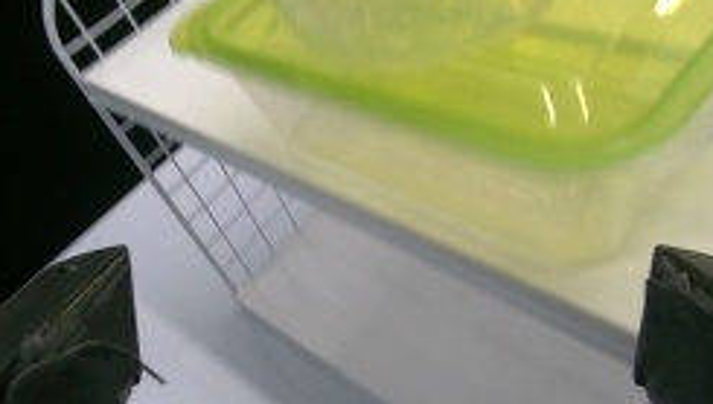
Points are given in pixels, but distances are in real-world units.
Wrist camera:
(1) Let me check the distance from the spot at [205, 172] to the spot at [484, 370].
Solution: 328 millimeters
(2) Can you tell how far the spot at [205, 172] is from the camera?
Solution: 571 millimeters
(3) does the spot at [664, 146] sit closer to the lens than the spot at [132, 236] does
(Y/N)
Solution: Y
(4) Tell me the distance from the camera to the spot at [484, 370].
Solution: 347 millimeters
